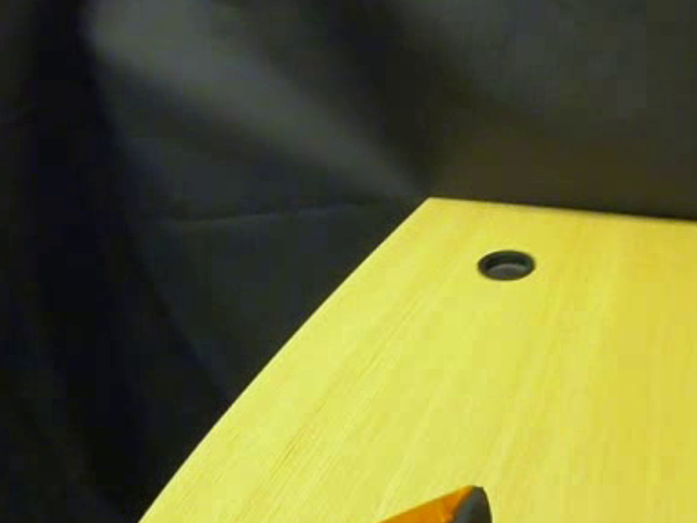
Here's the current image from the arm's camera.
Relative to the camera, the spot at (x=433, y=406) sits at a depth of 39 centimetres.
Measured from the camera, the spot at (x=598, y=480) is 29 centimetres away.
As for the spot at (x=341, y=417) and the spot at (x=527, y=165), the farther away is the spot at (x=527, y=165).
Judging by eye, the spot at (x=326, y=326) is 50 centimetres from the camera.
In the depth comparison of the spot at (x=641, y=84) and the spot at (x=194, y=275), the closer one is the spot at (x=641, y=84).
